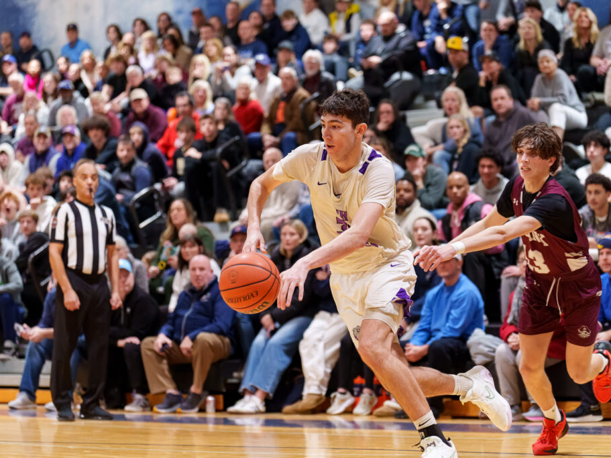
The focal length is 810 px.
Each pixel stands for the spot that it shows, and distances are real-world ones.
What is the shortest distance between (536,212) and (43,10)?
56.1 ft

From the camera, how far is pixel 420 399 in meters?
4.12

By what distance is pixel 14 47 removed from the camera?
1905 cm

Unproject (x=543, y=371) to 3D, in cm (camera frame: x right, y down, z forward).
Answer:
(147, 88, 502)

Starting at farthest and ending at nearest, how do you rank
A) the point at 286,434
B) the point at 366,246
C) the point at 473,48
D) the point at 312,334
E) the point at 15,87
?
the point at 15,87
the point at 473,48
the point at 312,334
the point at 286,434
the point at 366,246

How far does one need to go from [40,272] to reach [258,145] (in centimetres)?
349

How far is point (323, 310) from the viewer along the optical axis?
8202 millimetres

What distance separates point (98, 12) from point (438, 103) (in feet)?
32.8

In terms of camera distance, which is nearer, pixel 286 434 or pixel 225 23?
pixel 286 434

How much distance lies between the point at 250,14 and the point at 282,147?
492cm

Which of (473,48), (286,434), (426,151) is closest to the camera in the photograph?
(286,434)

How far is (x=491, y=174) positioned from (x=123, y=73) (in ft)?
27.5

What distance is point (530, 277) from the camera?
5071 mm

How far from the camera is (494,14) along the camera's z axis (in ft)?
39.6

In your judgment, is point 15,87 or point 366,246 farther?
point 15,87

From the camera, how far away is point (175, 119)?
41.8 feet

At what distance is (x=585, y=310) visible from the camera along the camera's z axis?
4.87m

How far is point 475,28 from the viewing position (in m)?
12.5

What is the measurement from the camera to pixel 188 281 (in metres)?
9.10

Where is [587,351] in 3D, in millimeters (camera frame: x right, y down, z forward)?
(1726, 750, 4959)

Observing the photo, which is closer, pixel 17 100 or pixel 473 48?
pixel 473 48

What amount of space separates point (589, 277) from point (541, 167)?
2.39 ft

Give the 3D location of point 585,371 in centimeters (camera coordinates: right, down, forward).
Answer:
(175, 89, 508)
